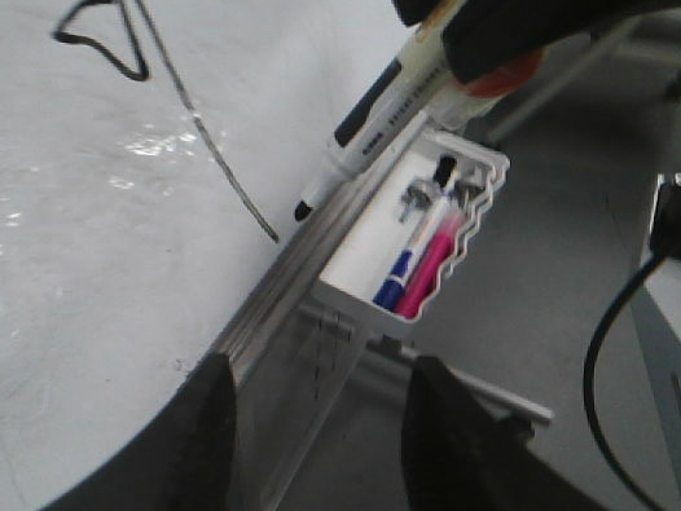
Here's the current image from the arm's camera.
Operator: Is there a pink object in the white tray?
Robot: Yes, there is.
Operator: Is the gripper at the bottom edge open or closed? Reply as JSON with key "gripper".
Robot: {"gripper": "open"}
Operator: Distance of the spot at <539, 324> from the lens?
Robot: 132.7 cm
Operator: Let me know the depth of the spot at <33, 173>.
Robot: 21.0 cm
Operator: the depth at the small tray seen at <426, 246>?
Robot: 50.4 cm
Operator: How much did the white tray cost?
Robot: Can't tell from the photo.
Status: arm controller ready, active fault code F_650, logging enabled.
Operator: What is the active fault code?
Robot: The active fault code is F_650.
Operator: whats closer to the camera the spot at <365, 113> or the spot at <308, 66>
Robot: the spot at <365, 113>
